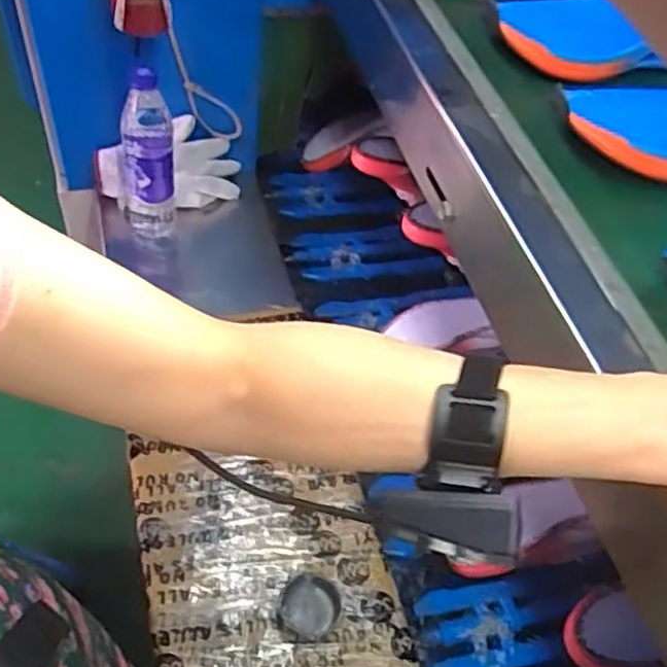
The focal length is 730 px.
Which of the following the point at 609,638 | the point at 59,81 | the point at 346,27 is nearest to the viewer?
the point at 609,638

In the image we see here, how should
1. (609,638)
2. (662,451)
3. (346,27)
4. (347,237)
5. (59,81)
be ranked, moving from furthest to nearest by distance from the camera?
(347,237)
(59,81)
(346,27)
(609,638)
(662,451)

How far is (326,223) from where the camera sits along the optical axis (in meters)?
1.11

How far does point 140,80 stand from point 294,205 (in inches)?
13.14

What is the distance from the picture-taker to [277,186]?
114.5cm

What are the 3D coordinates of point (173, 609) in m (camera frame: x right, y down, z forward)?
(-0.153, 0.263, 0.672)

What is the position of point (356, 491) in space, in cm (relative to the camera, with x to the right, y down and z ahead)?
(2.5, 17.2, 78.2)

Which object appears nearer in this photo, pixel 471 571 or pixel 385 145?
pixel 471 571

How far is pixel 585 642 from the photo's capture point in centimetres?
62.8

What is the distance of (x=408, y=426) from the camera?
374 millimetres

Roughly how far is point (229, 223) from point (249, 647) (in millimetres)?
613

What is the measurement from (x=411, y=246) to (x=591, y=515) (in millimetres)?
462

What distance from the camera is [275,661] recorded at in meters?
0.66

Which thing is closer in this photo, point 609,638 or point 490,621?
point 609,638

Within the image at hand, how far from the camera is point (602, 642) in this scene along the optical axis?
624 mm

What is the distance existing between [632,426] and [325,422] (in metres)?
0.15

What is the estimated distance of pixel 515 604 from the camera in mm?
761

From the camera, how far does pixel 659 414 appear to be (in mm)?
355

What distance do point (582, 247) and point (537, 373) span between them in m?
0.16

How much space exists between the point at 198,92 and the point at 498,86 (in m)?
0.49

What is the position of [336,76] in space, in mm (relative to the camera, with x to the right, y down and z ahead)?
(2, -369, 1101)

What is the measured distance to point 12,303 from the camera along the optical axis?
27.3cm

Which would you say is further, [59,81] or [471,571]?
[59,81]
